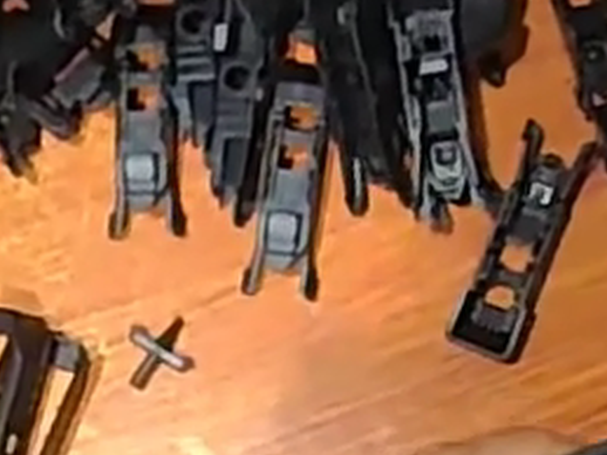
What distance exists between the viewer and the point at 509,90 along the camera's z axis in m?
0.396

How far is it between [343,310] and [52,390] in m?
0.082

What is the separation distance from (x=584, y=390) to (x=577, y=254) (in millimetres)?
40

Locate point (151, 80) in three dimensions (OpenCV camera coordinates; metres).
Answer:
(-0.043, -0.042, 0.394)

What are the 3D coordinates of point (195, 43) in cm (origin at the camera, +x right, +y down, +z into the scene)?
(-3.0, -5.2, 38.9)

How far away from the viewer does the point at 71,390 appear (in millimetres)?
379

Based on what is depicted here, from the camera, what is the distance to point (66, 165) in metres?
0.400

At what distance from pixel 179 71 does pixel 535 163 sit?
0.104 meters

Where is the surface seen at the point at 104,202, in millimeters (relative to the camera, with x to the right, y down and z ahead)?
(-57, -7, 396)

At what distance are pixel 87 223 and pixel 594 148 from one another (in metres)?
0.146

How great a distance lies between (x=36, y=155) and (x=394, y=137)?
105 millimetres

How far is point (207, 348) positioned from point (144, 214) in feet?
0.140

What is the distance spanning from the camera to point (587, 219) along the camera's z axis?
381mm

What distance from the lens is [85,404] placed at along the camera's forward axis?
0.379m

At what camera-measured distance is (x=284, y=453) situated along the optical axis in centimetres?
37.2

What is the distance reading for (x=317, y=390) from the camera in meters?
0.376

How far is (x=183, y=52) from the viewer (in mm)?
388

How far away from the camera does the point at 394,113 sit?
0.373m
